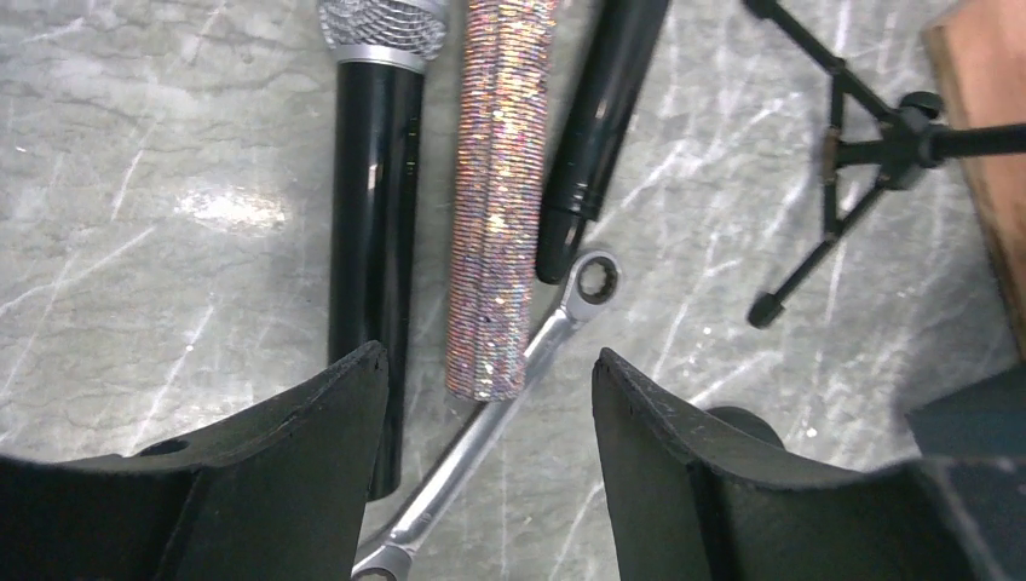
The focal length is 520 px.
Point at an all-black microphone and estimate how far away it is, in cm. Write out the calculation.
Pixel: (601, 109)
Edge pixels: (564, 127), (621, 146)
Size in the image = √((621 - 564)² + (146 - 127)²) = 60 px
True size ≈ 3.0 cm
Distance = focal length · true size / size in the image = 520 · 3.0 / 60 = 26.0 cm
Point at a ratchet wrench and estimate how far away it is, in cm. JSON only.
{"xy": [485, 424], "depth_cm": 27.7}
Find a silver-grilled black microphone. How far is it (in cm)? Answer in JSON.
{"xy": [372, 182], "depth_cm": 20.3}
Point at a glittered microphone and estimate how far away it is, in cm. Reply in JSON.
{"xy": [499, 195], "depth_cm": 22.5}
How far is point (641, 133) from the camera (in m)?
0.29
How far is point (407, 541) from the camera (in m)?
0.27
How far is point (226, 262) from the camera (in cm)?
22.9
